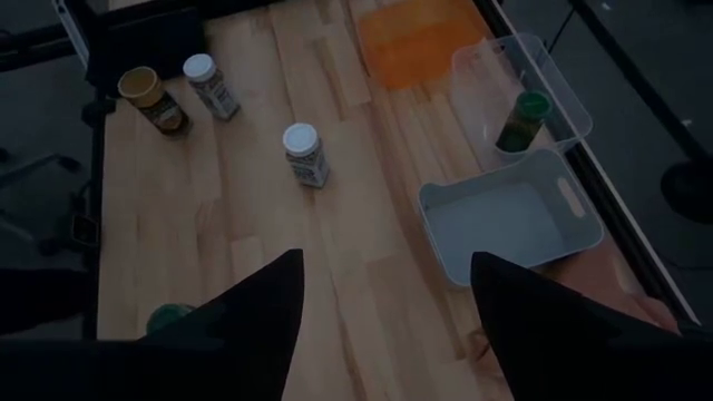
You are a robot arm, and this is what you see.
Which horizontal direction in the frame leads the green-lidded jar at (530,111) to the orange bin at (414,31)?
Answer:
left
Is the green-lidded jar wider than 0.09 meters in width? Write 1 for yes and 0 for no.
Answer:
0
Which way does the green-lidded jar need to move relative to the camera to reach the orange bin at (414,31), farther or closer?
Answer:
farther
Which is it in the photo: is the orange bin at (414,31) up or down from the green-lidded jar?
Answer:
up
